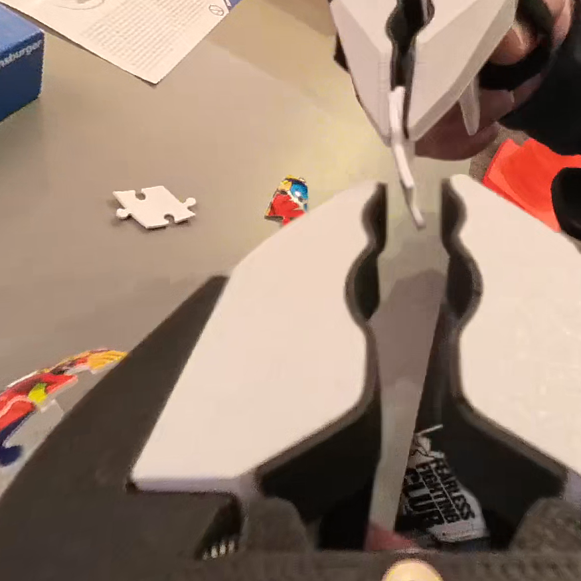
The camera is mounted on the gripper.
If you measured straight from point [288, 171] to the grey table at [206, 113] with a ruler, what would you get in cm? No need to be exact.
7
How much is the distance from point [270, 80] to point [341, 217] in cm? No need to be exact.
34
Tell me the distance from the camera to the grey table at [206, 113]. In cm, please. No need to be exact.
37
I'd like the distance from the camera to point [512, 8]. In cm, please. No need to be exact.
15
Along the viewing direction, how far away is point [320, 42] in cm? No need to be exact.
46
